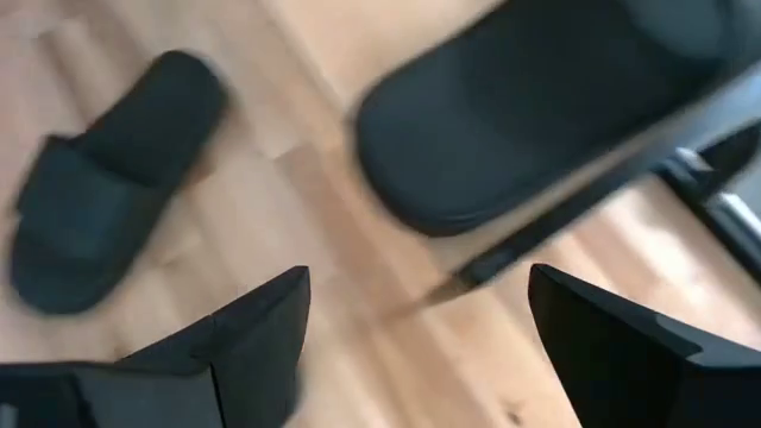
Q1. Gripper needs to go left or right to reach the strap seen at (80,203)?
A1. Left.

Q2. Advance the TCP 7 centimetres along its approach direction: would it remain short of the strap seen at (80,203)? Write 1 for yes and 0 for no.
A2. 1

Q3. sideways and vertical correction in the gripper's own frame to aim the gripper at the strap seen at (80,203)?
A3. Left 23.3 centimetres, then down 3.4 centimetres.

